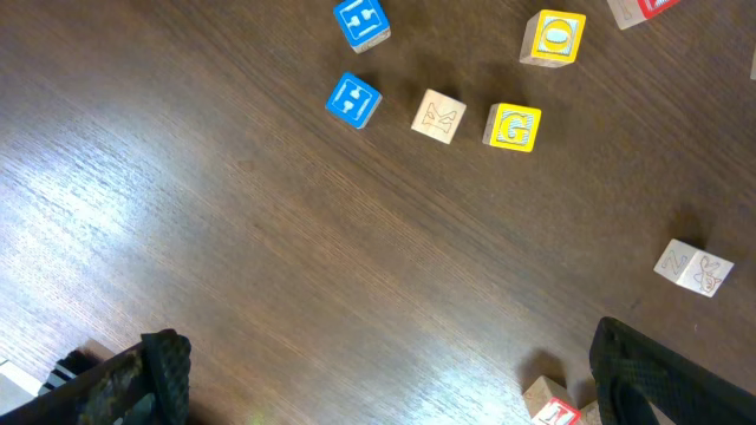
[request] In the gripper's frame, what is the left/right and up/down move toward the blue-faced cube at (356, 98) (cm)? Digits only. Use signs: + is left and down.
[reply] [1.6, -2.4]
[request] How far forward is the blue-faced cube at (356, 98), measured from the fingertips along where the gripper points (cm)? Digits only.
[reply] 21.6
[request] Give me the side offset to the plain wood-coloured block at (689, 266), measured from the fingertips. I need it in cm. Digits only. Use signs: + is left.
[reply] -23.6
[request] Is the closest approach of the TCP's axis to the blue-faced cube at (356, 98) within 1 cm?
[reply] No.
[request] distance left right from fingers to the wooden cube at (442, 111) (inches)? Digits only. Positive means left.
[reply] -1.8
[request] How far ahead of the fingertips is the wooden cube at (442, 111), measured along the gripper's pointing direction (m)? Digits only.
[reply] 0.208
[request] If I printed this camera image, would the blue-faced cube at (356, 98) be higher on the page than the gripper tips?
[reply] Yes.
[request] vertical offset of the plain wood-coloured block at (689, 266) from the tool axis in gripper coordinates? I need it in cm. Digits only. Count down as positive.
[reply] 9.1
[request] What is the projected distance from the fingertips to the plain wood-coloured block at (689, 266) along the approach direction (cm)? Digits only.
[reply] 17.1
